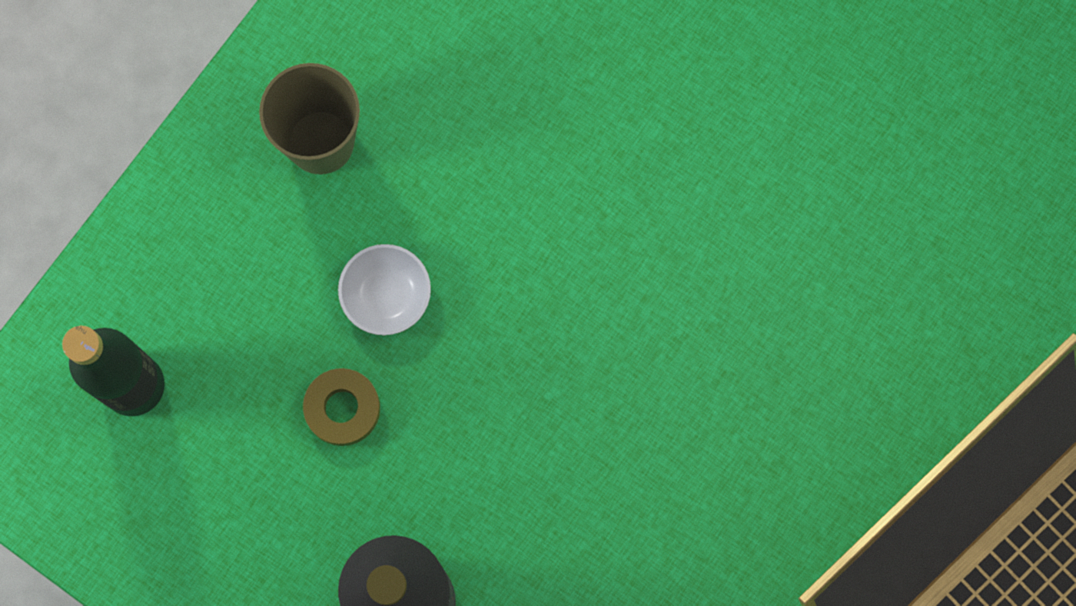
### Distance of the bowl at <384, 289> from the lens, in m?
1.93

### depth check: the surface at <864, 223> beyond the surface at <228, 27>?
Nope

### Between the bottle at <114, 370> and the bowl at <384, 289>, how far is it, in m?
0.29

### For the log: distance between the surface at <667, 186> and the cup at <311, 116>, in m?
0.35

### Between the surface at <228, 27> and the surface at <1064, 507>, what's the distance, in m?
1.47

